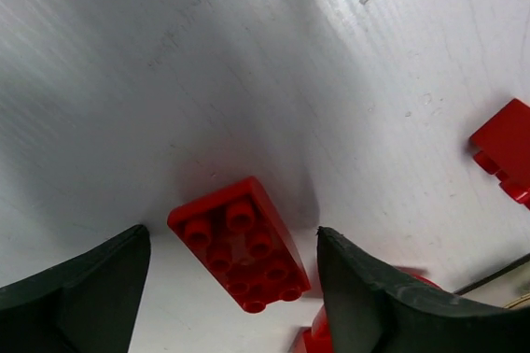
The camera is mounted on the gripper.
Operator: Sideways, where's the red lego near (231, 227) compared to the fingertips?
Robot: right: 0.1 cm
